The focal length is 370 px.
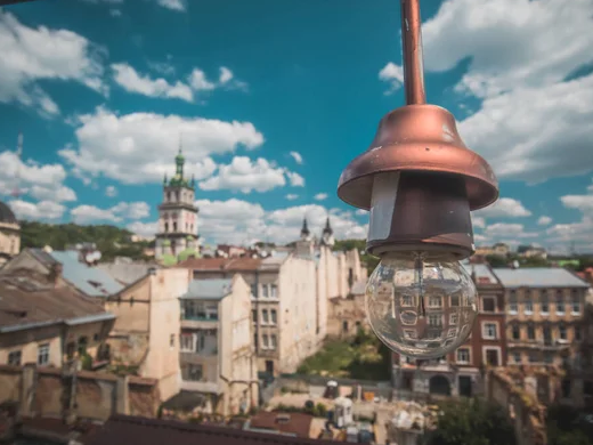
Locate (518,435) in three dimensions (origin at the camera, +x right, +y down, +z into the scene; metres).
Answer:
(10.60, 10.17, 17.72)

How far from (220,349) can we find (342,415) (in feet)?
30.8

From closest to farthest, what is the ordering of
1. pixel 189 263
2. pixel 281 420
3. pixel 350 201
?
pixel 350 201 → pixel 281 420 → pixel 189 263

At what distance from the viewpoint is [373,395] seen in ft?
102

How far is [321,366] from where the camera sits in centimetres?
3967

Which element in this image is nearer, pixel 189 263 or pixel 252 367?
pixel 252 367

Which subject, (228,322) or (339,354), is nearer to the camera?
(228,322)

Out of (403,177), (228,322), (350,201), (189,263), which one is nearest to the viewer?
(403,177)

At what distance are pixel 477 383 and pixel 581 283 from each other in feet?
39.2

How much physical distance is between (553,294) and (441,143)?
3661 cm

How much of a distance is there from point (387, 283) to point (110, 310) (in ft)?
92.1

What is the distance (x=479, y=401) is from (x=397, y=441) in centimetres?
573

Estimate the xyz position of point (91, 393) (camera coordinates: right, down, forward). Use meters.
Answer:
(-9.50, 7.91, 17.21)

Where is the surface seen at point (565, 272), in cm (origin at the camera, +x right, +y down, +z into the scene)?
(2366, 437, 3271)

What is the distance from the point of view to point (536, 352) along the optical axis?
1204 inches

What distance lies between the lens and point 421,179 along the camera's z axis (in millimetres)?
1528

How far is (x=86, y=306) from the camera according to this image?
25.0m

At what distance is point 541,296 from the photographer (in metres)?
31.0

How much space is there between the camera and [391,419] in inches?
906

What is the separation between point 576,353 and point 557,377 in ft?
8.59

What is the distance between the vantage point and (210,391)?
82.2 ft

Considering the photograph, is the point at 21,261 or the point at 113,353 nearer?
the point at 113,353

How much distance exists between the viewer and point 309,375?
32739mm
